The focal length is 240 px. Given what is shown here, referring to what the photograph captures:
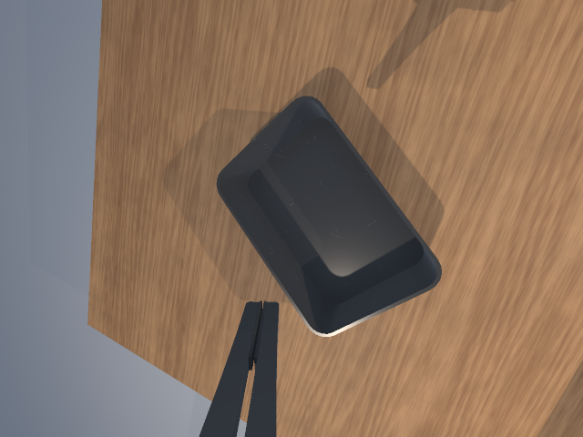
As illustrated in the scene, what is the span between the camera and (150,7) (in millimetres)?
342

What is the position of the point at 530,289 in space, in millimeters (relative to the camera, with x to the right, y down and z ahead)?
(238, 70, 236)

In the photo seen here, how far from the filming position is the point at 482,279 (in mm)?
248

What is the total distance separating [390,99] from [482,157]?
4.29 inches

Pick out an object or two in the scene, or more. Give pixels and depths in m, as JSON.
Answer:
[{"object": "bin", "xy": [324, 221], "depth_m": 0.294}]

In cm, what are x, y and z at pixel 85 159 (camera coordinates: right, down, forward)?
(-141.1, -40.2, 162.0)

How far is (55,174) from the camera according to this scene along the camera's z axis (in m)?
1.752

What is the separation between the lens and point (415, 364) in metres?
0.283

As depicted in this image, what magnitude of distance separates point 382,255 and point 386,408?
20.2 centimetres

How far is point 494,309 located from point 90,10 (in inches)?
89.98

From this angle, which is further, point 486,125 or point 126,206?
point 126,206

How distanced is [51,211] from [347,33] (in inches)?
97.65

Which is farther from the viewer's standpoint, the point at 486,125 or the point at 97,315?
the point at 97,315

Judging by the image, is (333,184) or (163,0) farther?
(163,0)

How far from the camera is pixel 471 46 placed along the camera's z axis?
0.226 metres

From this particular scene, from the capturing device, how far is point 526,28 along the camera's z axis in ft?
0.695

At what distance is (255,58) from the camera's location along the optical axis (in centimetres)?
29.9

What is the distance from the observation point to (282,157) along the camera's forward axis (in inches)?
11.86
